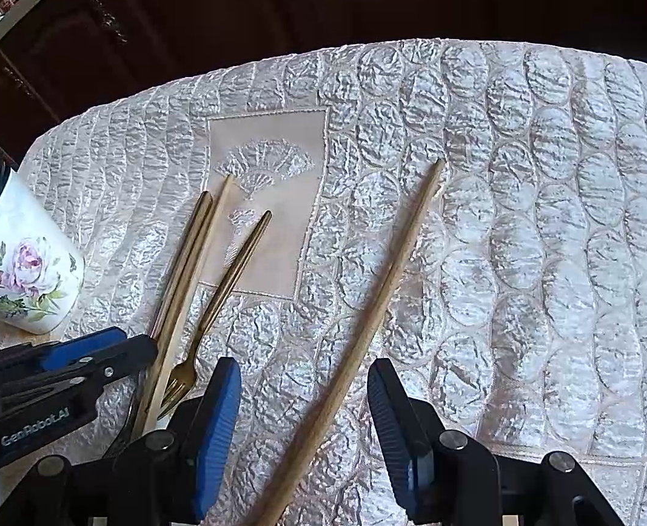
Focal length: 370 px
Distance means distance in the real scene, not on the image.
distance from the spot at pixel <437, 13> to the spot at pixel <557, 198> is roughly 58 cm
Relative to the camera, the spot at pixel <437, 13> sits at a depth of 56 cm.
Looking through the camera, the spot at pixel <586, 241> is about 17 cm away.
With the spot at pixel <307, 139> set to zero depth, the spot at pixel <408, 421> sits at -16 cm.
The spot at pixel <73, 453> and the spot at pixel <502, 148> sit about 34 cm from each other.
